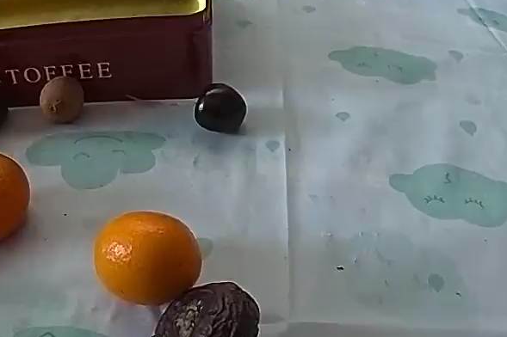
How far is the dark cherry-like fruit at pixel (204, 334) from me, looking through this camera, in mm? 163 mm.
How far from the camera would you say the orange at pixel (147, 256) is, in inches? 7.1 in.
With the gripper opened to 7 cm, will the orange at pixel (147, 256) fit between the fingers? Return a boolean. True
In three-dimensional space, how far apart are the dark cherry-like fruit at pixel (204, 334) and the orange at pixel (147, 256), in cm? 3.4 cm.
